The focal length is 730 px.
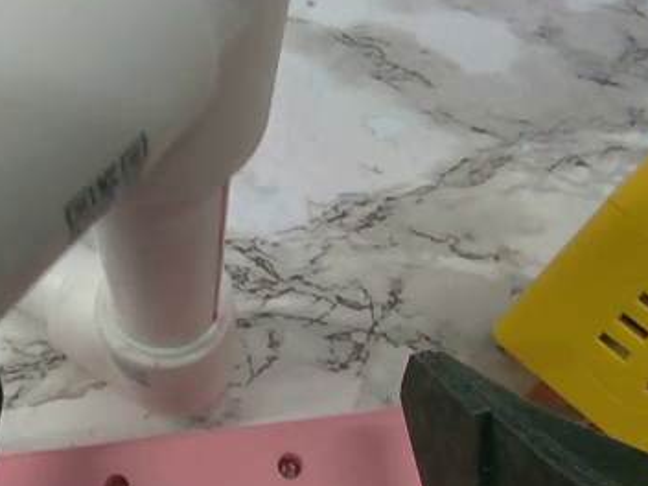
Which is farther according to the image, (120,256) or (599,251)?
(599,251)

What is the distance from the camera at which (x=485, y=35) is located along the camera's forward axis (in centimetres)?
28.9

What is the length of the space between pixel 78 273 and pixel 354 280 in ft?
0.283

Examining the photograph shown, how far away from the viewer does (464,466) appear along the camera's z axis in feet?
0.386

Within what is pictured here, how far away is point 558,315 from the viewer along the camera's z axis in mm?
179

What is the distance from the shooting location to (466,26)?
29.0 cm

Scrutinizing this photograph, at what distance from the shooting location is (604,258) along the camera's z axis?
0.173 m

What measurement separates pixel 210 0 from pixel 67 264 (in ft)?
0.483

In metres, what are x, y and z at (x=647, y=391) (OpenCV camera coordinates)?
(0.073, 0.034, 0.172)

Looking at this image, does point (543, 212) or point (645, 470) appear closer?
point (645, 470)

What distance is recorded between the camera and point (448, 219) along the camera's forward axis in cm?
24.7

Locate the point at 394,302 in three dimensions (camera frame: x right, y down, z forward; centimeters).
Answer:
(2.1, 1.9, 22.9)

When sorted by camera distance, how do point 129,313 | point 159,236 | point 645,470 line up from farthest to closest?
point 129,313
point 159,236
point 645,470

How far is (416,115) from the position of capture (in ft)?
0.875

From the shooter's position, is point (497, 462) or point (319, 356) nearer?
point (497, 462)

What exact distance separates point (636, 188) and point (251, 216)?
11.6 centimetres

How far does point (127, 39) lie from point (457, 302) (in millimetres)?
187

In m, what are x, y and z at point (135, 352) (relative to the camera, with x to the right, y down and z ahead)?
(-0.043, 0.025, 0.160)

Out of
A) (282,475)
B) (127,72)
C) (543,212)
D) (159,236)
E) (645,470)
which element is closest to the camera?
(127,72)

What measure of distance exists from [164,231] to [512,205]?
167 millimetres

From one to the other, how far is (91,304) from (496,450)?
4.46 inches

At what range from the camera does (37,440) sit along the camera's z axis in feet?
0.638

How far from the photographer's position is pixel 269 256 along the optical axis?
0.232 m
